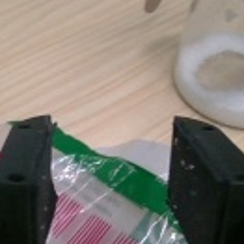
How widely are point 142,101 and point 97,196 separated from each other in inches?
4.77

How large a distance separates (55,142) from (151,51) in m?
0.150

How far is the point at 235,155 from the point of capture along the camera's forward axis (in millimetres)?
89

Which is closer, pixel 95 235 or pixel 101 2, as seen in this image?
pixel 95 235

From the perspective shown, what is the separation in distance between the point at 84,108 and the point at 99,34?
72 millimetres

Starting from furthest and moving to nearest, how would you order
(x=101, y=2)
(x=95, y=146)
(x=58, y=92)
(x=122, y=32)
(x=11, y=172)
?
(x=101, y=2) > (x=122, y=32) > (x=58, y=92) > (x=95, y=146) > (x=11, y=172)

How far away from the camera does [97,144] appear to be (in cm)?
21.9

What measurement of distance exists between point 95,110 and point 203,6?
8.0 centimetres

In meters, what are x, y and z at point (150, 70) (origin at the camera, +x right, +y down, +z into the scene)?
(0.017, -0.033, 0.265)

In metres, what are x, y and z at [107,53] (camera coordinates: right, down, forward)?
(-0.011, -0.045, 0.272)

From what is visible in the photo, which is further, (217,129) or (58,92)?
(58,92)

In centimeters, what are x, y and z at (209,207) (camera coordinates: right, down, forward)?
(1.8, 1.8, 8.3)

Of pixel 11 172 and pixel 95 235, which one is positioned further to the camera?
pixel 95 235

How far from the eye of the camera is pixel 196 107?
24.1 centimetres

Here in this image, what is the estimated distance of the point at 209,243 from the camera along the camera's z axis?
3.29 inches

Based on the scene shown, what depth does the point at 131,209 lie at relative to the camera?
126mm

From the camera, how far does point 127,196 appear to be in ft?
0.425

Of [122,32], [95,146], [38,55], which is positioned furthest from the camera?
[122,32]

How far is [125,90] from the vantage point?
250mm

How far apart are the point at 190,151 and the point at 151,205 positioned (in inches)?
1.48

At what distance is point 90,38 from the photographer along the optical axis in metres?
0.280

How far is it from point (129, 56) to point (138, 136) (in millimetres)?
68

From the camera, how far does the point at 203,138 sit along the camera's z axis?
0.097 metres
